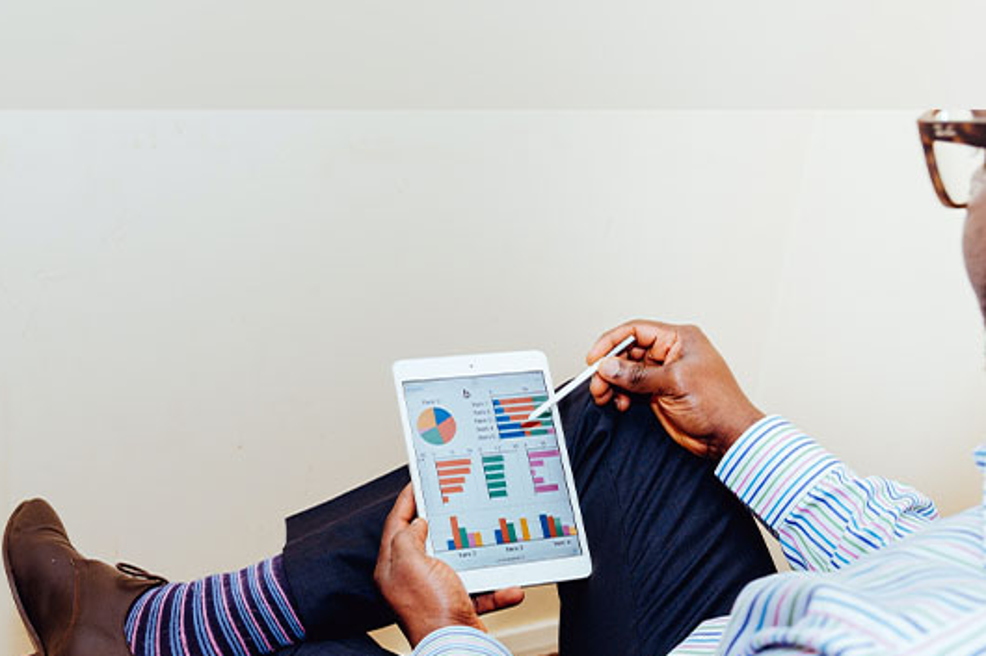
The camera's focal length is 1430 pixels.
The brown leather shoe near [77, 642] lies at roughly 1.18 m from the camera.
Subtracting the depth of the eyeglasses near [973, 145] from that of the white tablet near [492, 469] gives 0.40 m.
Of the striped sock near [211, 627] and the spot at pixel [343, 210], the one farther from the camera is the spot at pixel [343, 210].
Relative to the camera, the spot at pixel [477, 177] sits at a depth of 1.61 m.
The range from the camera to the spot at pixel [359, 170] is 1.51 m.
